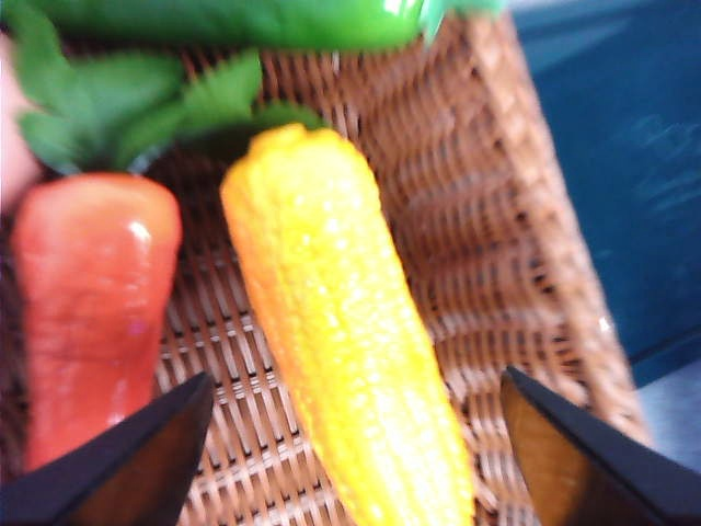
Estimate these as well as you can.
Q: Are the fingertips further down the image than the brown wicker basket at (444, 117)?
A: yes
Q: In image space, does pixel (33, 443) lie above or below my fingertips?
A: below
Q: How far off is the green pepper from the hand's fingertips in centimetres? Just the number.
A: 10.3
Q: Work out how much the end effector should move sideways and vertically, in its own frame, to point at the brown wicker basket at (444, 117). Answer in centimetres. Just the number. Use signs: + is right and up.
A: [2.6, 5.9]
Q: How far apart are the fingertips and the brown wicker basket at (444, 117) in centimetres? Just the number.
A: 8.8
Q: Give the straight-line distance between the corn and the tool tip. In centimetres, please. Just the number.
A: 1.3
